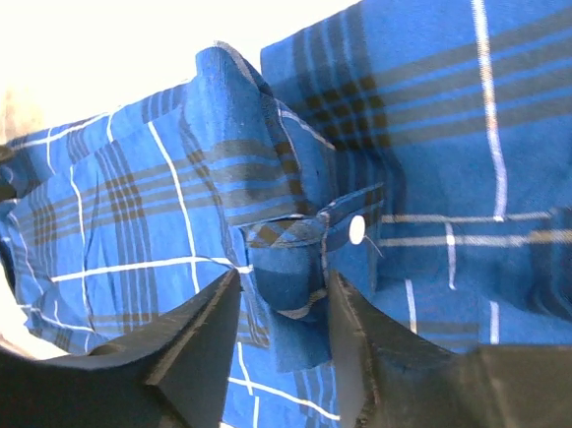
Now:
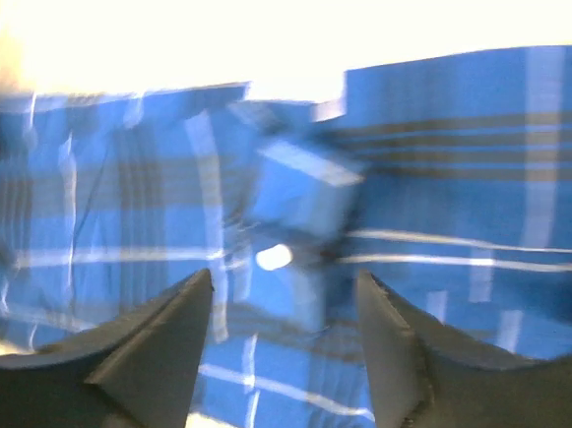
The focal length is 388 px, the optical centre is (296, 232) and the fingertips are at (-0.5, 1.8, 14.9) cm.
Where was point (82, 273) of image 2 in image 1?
[93, 286]
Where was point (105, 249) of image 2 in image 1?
[108, 262]
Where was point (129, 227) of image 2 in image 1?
[123, 239]
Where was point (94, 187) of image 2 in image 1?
[94, 205]
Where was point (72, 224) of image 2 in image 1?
[83, 242]
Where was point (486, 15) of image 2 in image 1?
out of view
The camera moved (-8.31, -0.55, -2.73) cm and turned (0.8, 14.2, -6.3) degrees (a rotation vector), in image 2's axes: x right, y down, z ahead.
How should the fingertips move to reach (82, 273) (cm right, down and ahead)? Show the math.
Same point in image 1: (93, 286)
Lens distortion: small
With the camera's turn undone = (93, 286) rotated by (-0.8, -14.2, 6.3) degrees = (-58, 269)
Parallax in x = -58 - 82 = -140 px
Pixels from centre = -58 - 296 = -354 px
Depth = (focal length × move right - pixels from centre × move ahead) / parallax = (388 × (-8.31) - (-354) × (-2.73)) / (-140) = (-3224.28 - 966.42) / (-140) = -4190.7 / (-140) = 29.9 cm
Right of the camera ≈ -16.7 cm
Down from the camera ≈ 3.2 cm
Offset = (right, down, depth) - fingertips = (-16.7, 3.2, 29.9) - (-0.5, 1.8, 14.9) = (-16.2, 1.4, 15.0) cm
Between the fingers? no
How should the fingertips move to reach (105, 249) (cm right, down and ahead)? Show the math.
Same point in image 1: (108, 262)
Lens distortion: small
With the camera's turn undone = (108, 262) rotated by (-0.8, -14.2, 6.3) degrees = (-33, 243)
Parallax in x = -33 - 105 = -138 px
Pixels from centre = -33 - 296 = -329 px
Depth = (focal length × move right - pixels from centre × move ahead) / parallax = (388 × (-8.31) - (-329) × (-2.73)) / (-138) = (-3224.28 - 898.17) / (-138) = -4122.45 / (-138) = 29.9 cm
Right of the camera = (x - centre x) × depth / focal length = (105 - 296) × 29.9 / 388 = -14.7 cm
Down from the camera = (y - centre y) × depth / focal length = (249 - 232) × 29.9 / 388 = 1.3 cm
Offset = (right, down, depth) - fingertips = (-14.7, 1.3, 29.9) - (-0.5, 1.8, 14.9) = (-14.2, -0.5, 15.0) cm
Between the fingers? no
